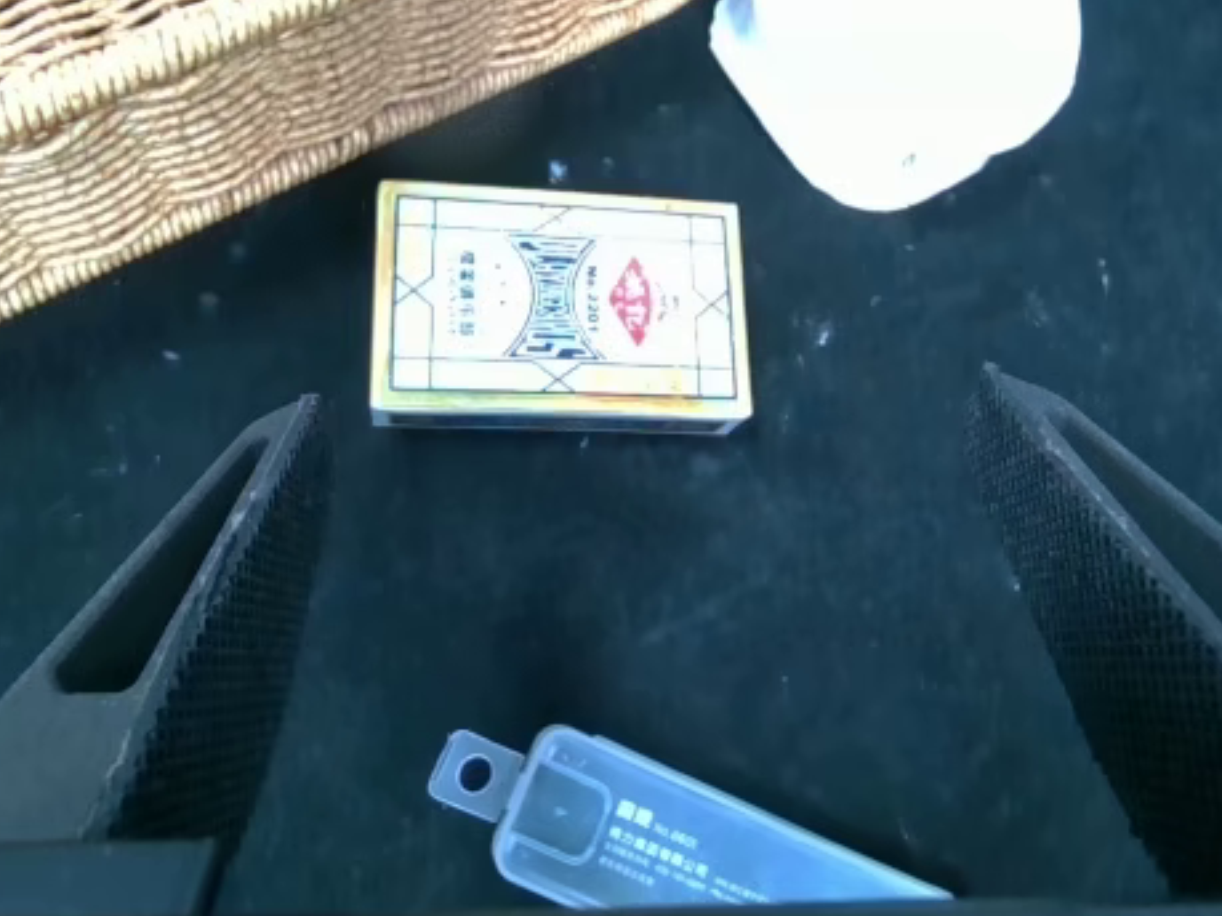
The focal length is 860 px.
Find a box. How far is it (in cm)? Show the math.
Pixel: (557, 323)
Edges: (377, 302), (744, 316)
Apparent size = √((744 - 377)² + (316 - 302)²) = 367 px
Actual size ≈ 9.4 cm
Distance from the camera = focal length · actual size / apparent size = 860 · 9.4 / 367 = 22.0 cm
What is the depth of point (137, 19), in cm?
17.2
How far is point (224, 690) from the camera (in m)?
0.09
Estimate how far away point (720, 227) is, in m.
0.23
